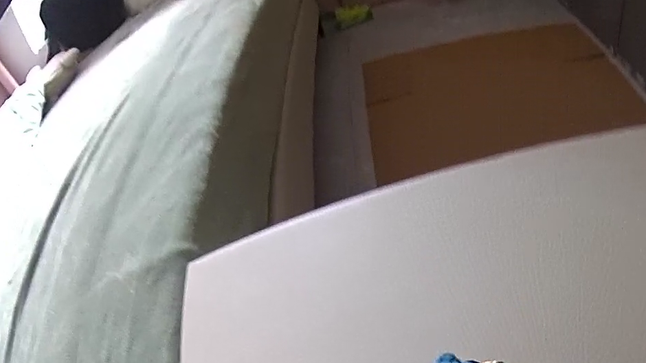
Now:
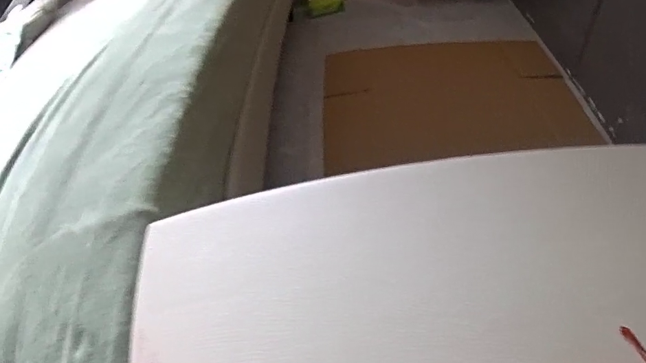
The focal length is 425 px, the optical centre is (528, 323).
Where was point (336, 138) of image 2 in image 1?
[383, 145]
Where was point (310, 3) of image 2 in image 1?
[338, 15]
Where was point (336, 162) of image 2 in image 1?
[386, 170]
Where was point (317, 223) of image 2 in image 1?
[355, 244]
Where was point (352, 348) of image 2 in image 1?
out of view
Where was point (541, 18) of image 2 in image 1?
[574, 0]
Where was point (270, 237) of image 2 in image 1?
[308, 264]
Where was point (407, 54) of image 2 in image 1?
[444, 53]
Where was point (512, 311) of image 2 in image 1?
[567, 318]
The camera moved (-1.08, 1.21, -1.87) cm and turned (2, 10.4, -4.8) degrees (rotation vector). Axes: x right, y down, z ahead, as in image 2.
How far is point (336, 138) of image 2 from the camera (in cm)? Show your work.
Match in image 1: (383, 145)
Lens distortion: too large to triangulate
Depth by eye ≈ 83.8 cm
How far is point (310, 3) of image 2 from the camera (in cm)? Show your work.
Match in image 1: (338, 15)
Lens distortion: too large to triangulate
Depth by eye ≈ 102.2 cm
